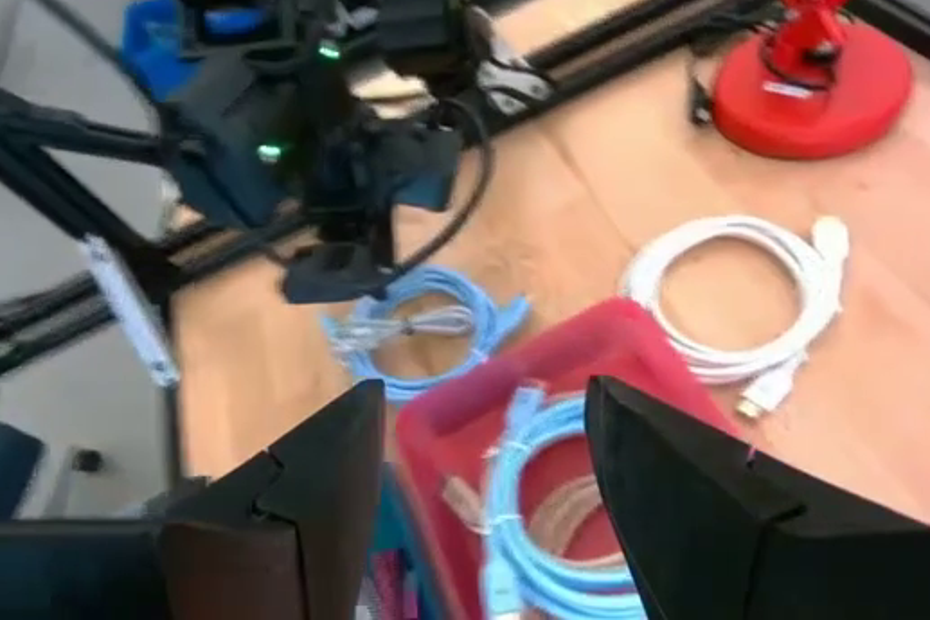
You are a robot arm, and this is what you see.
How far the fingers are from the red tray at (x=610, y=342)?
34.0 cm
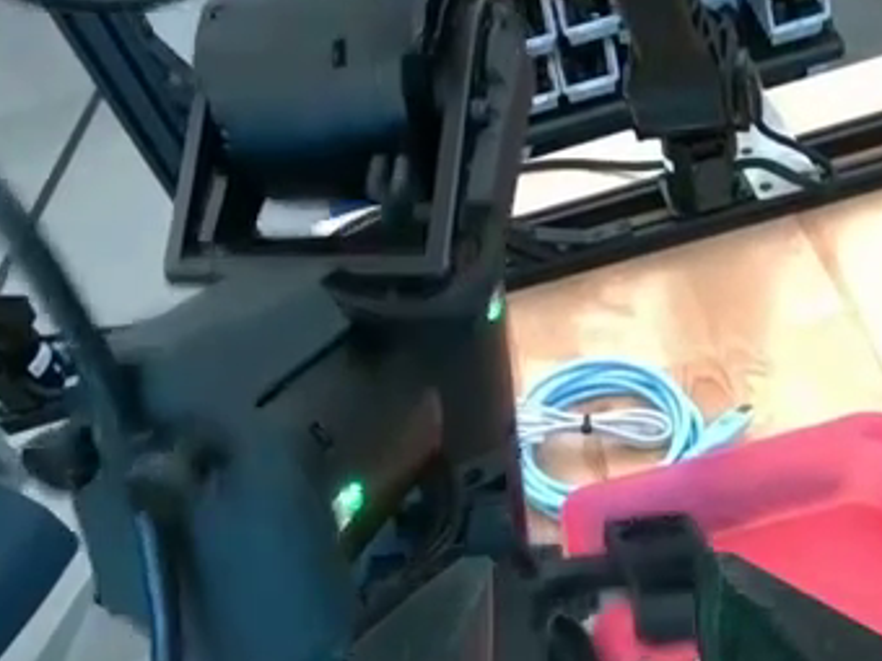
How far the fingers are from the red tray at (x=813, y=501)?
41.1 cm
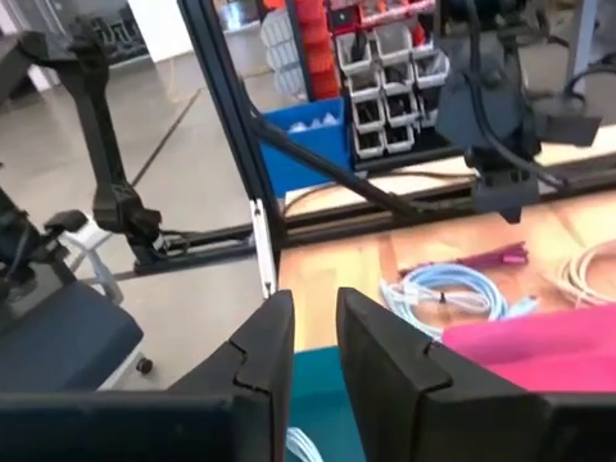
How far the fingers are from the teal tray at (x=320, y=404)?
40.8 cm
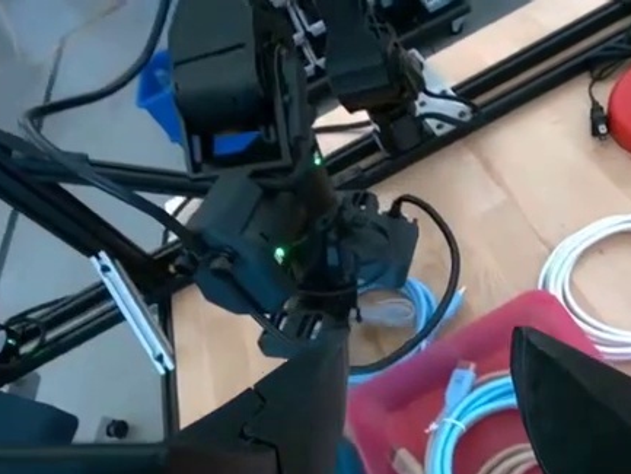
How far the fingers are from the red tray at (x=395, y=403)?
31.9 cm
